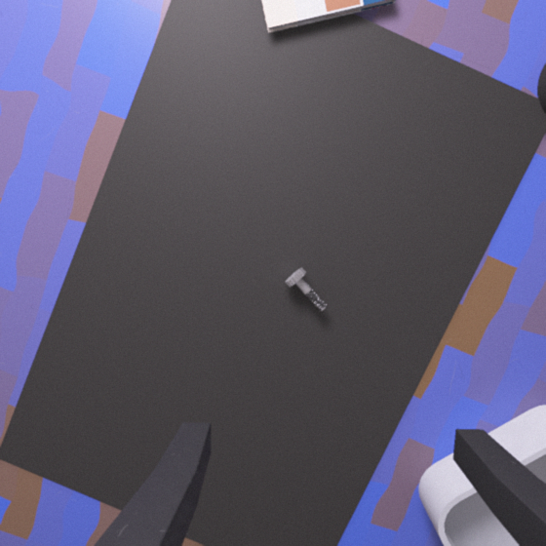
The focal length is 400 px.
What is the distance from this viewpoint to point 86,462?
45.7 cm

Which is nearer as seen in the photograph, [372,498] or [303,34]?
[303,34]

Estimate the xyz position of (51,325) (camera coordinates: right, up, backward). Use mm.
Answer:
(-247, -58, -440)

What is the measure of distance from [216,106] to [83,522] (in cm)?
49.8

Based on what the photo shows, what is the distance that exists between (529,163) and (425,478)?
1.176 ft

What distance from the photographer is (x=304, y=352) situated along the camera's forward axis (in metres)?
0.437

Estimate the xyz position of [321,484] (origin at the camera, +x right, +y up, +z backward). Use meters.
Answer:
(0.055, -0.242, -0.453)

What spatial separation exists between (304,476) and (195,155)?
37.7cm

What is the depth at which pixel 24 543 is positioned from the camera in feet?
1.545

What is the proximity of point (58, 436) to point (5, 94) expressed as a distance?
379mm

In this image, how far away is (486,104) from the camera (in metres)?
0.405

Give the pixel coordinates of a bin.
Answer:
[472,511]

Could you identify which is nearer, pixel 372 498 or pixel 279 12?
pixel 279 12

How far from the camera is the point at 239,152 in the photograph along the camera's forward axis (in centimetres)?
41.5

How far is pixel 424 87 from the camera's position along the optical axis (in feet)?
1.326

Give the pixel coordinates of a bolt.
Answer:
(305, 288)

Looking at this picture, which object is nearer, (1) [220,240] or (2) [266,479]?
(1) [220,240]

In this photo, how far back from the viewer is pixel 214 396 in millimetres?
445

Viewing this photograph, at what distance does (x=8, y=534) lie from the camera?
0.470 metres
